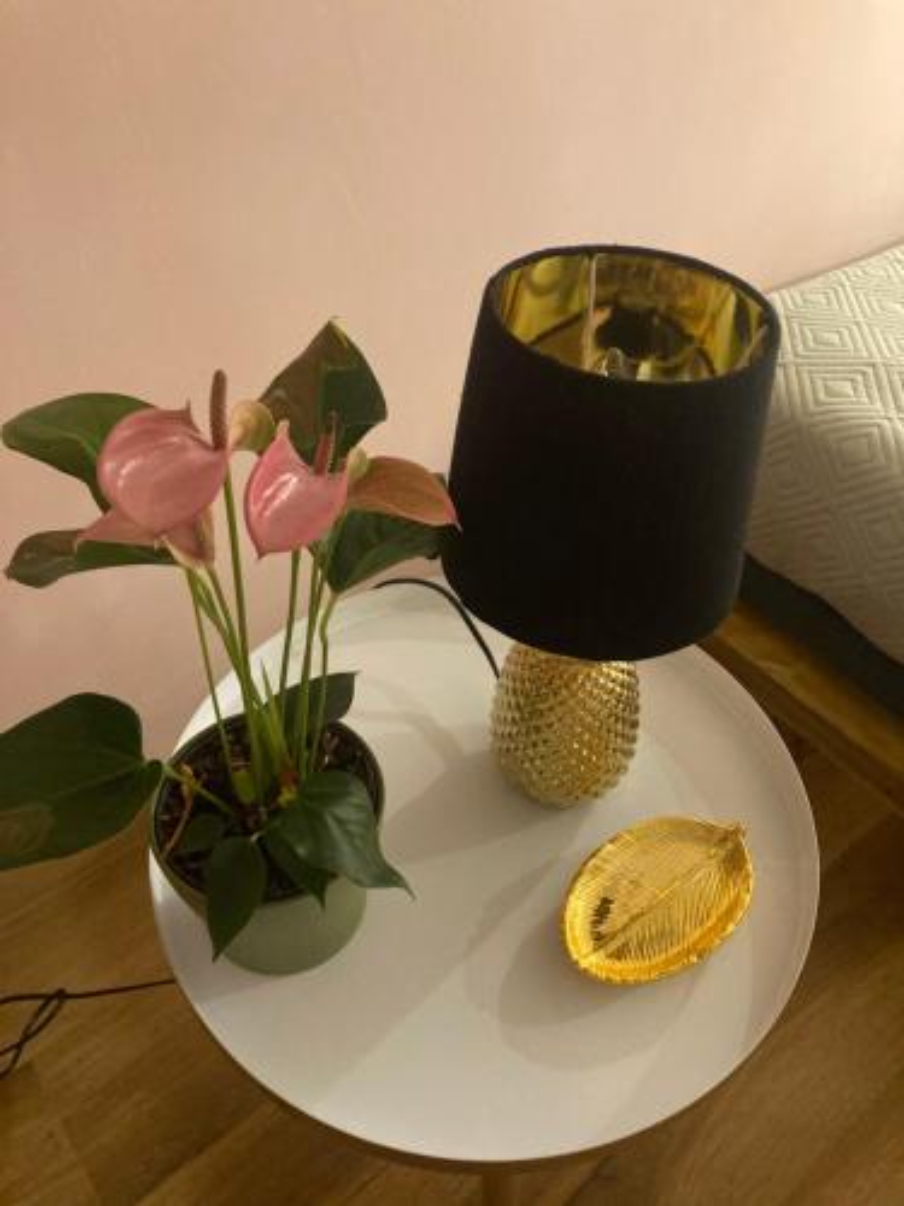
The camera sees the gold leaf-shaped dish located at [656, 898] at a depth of 94.6 cm.
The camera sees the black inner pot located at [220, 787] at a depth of 89.0 cm.
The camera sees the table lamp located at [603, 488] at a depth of 80.6 cm.
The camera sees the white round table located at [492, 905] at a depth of 96.3 cm.
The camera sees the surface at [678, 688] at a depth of 110.3 cm.
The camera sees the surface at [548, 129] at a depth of 123.3 cm.
